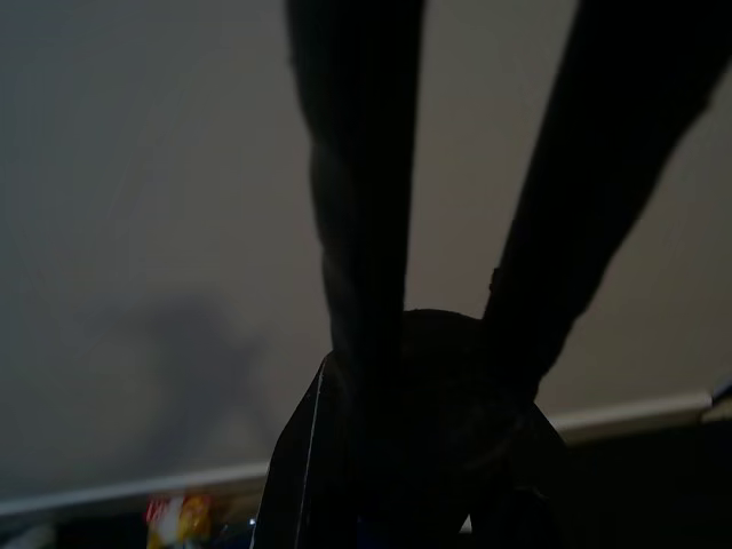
Tell me the distance from the camera to the surface at (239, 356). Answer in cm. A rough figure will do. Answer: 39
For this photo, is the surface at (238, 325) or the surface at (146, 503) closer to the camera? Answer: surface at (238, 325)
Range to the surface at (446, 408)? Answer in cm. A rough figure will do. Answer: 6
closest to cam between the surface at (601, 420) and the surface at (445, 460)? Answer: surface at (445, 460)
At what distance from the camera does the surface at (201, 533) appear? Answer in cm. A rough figure will do. Answer: 54
